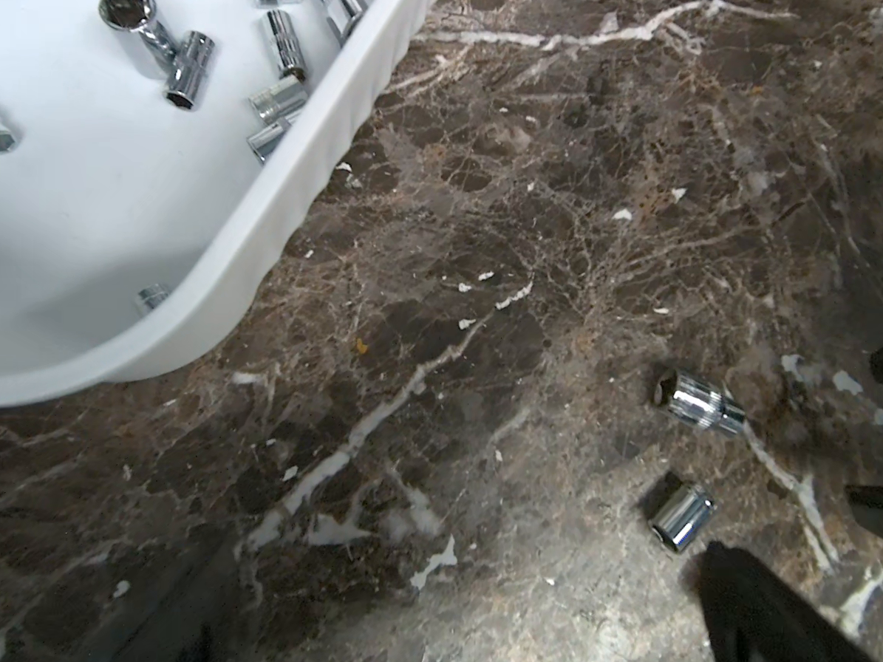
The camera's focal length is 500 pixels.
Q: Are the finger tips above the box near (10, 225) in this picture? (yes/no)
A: No.
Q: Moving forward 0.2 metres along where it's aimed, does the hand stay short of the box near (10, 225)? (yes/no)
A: No
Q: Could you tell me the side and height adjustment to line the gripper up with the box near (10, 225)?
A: Approximately 0.16 metres to the left and 0.03 metres up.
